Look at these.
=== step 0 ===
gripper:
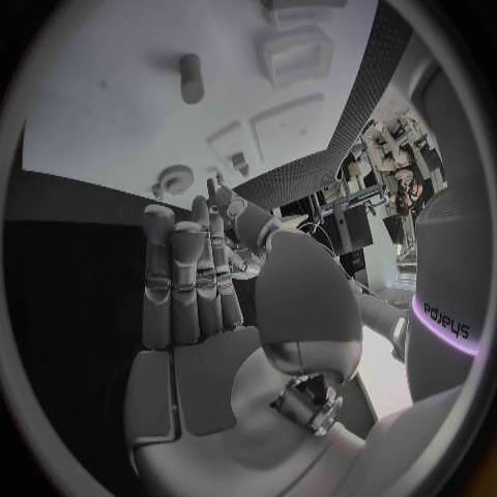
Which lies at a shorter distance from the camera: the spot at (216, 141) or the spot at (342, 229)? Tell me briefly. Looks like the spot at (216, 141).
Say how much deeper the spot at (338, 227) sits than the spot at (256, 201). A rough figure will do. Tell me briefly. Close to 57 cm.
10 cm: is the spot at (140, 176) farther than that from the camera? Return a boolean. true
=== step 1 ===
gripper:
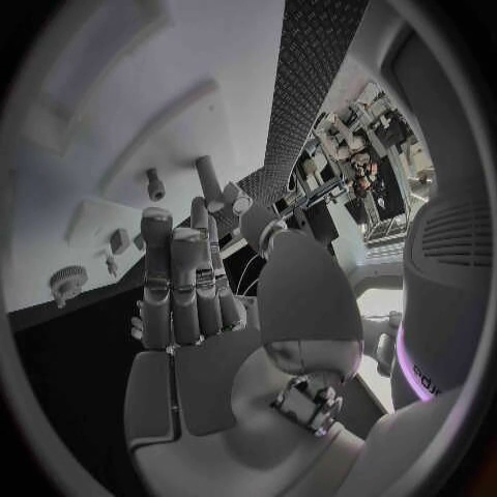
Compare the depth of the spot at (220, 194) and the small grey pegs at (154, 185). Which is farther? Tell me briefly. The spot at (220, 194) is the more distant one.
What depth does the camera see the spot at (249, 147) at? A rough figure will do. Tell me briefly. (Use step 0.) That's 21 cm.
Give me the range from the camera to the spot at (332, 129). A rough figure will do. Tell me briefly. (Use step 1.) It's roughly 174 cm from the lens.
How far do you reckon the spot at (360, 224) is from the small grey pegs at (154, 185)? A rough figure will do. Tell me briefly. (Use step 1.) Roughly 319 cm in a straight line.
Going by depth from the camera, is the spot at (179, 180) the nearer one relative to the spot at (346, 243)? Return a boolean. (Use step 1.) true
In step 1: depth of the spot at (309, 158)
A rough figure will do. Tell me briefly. Looks like 107 cm.
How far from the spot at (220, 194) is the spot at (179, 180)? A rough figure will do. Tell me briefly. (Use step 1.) roughly 5 cm
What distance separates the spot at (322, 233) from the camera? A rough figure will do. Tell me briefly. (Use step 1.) 109 cm from the camera.
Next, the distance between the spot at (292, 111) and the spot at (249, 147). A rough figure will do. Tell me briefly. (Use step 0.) Close to 9 cm.
